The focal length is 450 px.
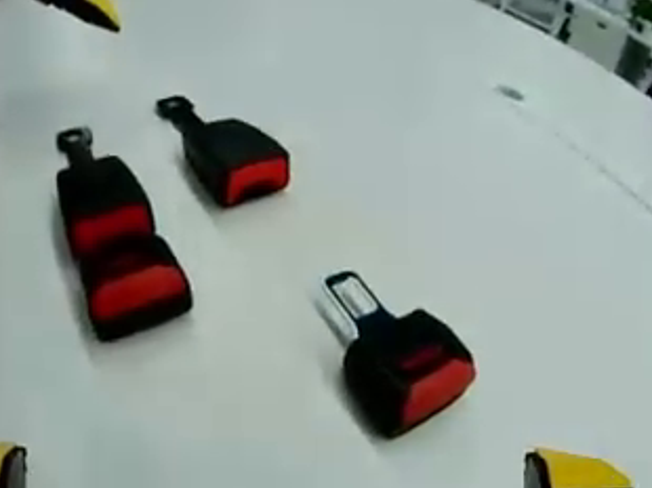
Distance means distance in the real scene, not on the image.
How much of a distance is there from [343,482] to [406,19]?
75.0cm

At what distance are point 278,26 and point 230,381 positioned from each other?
0.530 meters

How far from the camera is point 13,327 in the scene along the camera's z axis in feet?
0.622

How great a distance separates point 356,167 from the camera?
34.2 cm

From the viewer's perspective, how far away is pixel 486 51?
666mm

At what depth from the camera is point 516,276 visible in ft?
0.936

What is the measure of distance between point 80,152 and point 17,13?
55.5 cm

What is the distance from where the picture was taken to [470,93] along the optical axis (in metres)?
0.504

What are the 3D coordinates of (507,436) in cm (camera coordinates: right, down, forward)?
(9.6, 9.7, 20.1)

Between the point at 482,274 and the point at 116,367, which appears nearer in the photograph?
the point at 116,367

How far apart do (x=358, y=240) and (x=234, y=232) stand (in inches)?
3.07

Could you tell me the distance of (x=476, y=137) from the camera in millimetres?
418

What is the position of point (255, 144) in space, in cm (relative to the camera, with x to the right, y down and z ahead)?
(-4.6, -6.6, 28.7)

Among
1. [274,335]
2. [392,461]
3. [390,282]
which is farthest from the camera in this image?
[390,282]

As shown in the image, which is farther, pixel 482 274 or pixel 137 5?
pixel 137 5

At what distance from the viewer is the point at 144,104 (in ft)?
1.200

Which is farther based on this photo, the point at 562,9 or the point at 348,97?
the point at 562,9

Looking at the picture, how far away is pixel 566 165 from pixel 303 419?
390mm

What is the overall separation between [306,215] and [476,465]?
0.185m

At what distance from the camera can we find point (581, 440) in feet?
0.666

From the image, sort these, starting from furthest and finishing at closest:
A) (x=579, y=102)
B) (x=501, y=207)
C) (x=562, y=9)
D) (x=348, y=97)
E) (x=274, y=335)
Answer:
(x=562, y=9) > (x=579, y=102) > (x=348, y=97) > (x=501, y=207) > (x=274, y=335)

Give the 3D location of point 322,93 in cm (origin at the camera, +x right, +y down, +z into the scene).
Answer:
(0.0, -14.9, 42.7)

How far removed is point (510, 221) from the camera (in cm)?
32.8
